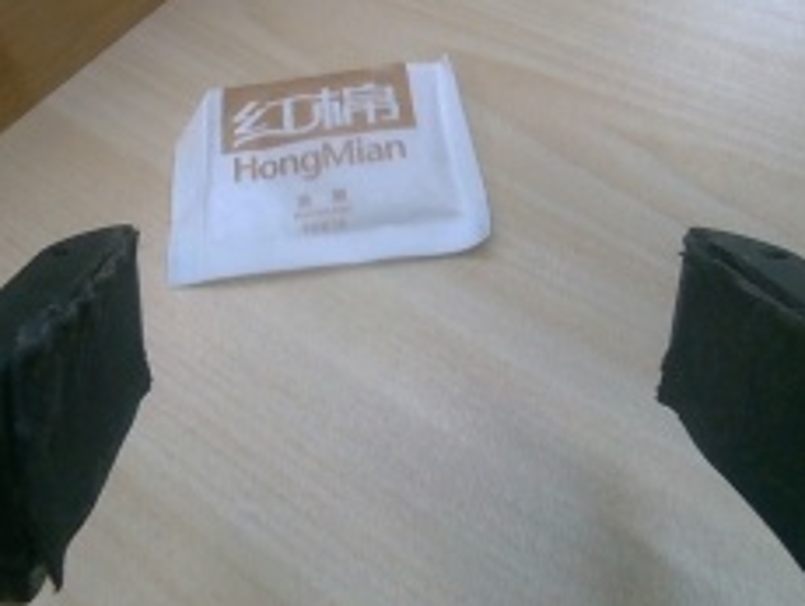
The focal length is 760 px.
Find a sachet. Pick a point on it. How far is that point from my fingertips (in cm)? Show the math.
Where the fingertips would meet: at (394, 262), depth ≈ 11.2 cm
Sachet: at (327, 173), depth ≈ 16.4 cm
Ahead = object depth - fingertip depth = 16.4 - 11.2 = 5.2 cm
Right of the fingertips ≈ -1.0 cm
Down from the fingertips ≈ -1.6 cm
Distance = √(ahead² + right² + down²) = √(5.2² + (-1.0)² + (-1.6)²) = 5.5 cm
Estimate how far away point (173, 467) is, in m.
0.14
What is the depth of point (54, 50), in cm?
19.5
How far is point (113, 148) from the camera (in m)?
0.19
